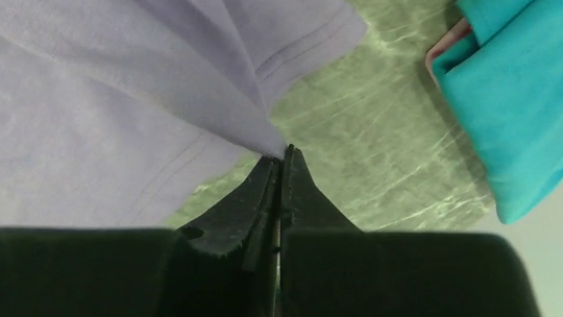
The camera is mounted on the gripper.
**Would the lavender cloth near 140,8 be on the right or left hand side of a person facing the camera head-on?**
right

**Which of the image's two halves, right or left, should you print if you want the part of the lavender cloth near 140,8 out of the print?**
right

